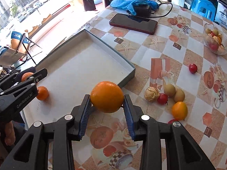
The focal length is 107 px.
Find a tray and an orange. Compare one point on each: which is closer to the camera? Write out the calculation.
Tray: pixel (88, 62), depth ≈ 27.9 cm
Orange: pixel (107, 96), depth ≈ 9.9 cm
Compare the depths: 9.9 < 27.9
Closer: orange
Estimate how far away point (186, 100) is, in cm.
17.6
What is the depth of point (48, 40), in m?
1.379
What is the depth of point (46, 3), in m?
1.453
